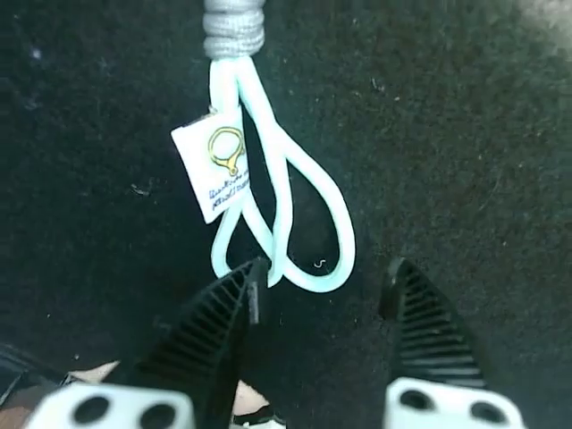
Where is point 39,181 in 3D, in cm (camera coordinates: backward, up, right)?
(-14.7, 1.0, -8.7)

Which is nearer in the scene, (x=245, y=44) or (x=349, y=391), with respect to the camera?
(x=245, y=44)

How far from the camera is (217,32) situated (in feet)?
0.381

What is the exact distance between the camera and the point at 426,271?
0.514 ft

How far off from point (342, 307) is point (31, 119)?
5.26 inches

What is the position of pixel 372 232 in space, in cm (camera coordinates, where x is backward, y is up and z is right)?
(-15.0, -0.9, 3.4)

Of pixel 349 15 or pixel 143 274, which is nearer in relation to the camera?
pixel 349 15

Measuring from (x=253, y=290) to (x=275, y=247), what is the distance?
3.3 cm

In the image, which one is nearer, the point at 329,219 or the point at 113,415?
the point at 113,415

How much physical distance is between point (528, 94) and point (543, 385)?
13.8 centimetres

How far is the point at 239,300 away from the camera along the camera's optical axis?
4.41 inches

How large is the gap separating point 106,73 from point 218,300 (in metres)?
0.078

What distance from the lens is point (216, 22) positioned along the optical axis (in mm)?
115

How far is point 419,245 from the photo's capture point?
0.151 metres

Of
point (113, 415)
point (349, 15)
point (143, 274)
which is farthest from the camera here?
point (143, 274)

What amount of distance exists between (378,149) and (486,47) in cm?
4.1

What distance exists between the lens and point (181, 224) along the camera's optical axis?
0.152 metres

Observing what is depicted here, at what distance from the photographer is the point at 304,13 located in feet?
0.378

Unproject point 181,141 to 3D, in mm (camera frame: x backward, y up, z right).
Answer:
(-112, 18, -27)

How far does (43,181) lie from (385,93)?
0.123m

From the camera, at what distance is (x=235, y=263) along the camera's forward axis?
0.524ft

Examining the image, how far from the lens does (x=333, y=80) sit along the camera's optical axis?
0.124m

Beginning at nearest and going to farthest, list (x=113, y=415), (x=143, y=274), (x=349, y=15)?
(x=113, y=415)
(x=349, y=15)
(x=143, y=274)
